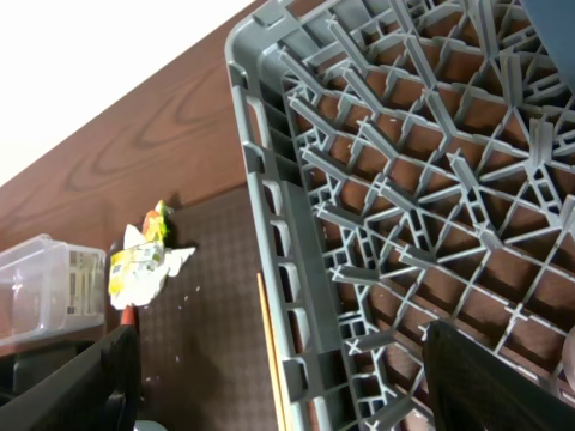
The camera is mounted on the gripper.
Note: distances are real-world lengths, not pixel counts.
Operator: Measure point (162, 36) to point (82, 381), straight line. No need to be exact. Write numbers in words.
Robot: Five hundred eighty-nine millimetres.
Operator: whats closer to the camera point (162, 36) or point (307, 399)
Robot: Point (307, 399).
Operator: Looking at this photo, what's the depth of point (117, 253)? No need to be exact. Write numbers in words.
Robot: Five hundred fifty-two millimetres.
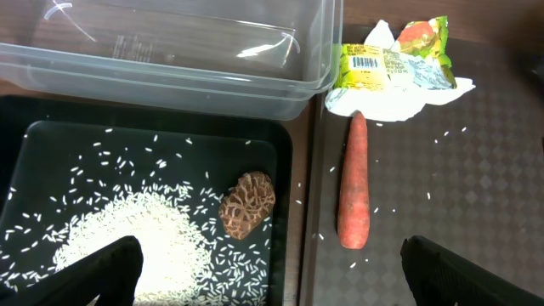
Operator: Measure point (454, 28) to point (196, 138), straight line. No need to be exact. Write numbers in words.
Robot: Three hundred forty millimetres.
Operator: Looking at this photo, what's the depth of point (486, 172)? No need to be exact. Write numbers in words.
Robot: Two hundred ninety-eight millimetres.
